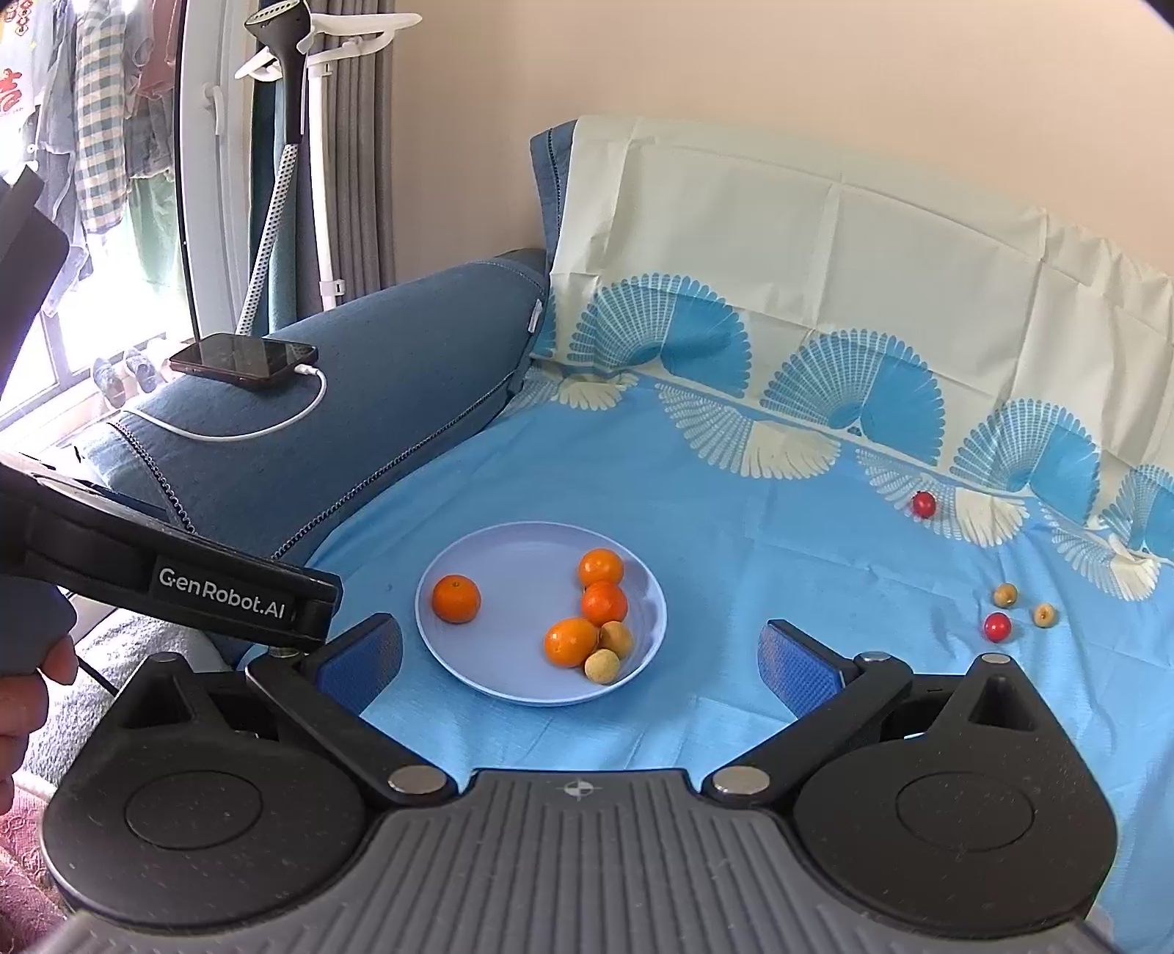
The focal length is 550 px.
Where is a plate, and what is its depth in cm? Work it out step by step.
Location: (523, 568)
Edges: (416, 614), (665, 614)
Apparent size = 665 - 416 = 249 px
Actual size ~ 19.3 cm
Depth = focal length * actual size / apparent size = 550 * 19.3 / 249 = 42.6 cm
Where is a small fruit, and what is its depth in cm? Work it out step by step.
Location: (605, 604)
Edges: (581, 608), (625, 597)
Apparent size = sqrt((625 - 581)**2 + (608 - 597)**2) = 45 px
Actual size ~ 3.5 cm
Depth = focal length * actual size / apparent size = 550 * 3.5 / 45 = 42.8 cm
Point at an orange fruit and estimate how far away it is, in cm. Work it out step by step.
Location: (454, 594)
Edges: (431, 599), (480, 599)
Apparent size = 480 - 431 = 49 px
Actual size ~ 3.8 cm
Depth = focal length * actual size / apparent size = 550 * 3.8 / 49 = 42.7 cm
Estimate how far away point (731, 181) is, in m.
0.637
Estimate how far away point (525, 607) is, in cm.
43.6
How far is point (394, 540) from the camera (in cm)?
49.3
